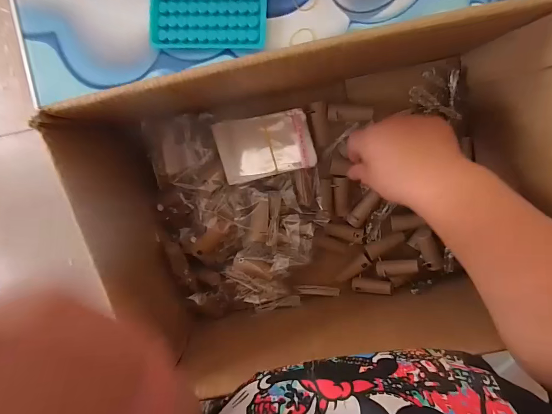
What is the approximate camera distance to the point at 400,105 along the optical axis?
0.35 m

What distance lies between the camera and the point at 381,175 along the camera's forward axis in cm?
27.3

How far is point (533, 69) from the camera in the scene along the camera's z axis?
9.71 inches

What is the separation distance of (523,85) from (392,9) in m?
0.17

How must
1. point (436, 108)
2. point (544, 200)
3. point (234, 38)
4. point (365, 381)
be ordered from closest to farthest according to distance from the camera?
1. point (365, 381)
2. point (544, 200)
3. point (436, 108)
4. point (234, 38)

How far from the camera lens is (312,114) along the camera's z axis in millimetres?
357

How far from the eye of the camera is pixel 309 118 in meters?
0.36

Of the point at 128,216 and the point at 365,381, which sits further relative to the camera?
the point at 128,216

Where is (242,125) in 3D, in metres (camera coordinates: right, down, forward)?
(-0.034, -0.086, 0.340)

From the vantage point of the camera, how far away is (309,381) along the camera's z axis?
23.7cm

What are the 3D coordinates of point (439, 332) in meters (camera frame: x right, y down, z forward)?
(0.164, 0.125, 0.295)

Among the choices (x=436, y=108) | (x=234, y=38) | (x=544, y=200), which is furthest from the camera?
(x=234, y=38)

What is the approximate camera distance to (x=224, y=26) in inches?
14.79

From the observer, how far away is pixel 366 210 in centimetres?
37.1

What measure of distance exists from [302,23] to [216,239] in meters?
0.26

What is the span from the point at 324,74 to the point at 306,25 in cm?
12.0

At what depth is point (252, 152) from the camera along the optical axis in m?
0.34

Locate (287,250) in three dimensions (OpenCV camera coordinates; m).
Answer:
(0.015, 0.052, 0.372)

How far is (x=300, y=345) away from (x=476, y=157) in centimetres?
29.3

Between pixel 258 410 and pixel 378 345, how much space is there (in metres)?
0.14

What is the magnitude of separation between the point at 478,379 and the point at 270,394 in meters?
0.16

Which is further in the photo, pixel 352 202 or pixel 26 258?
pixel 26 258

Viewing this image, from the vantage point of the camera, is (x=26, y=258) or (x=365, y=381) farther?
(x=26, y=258)
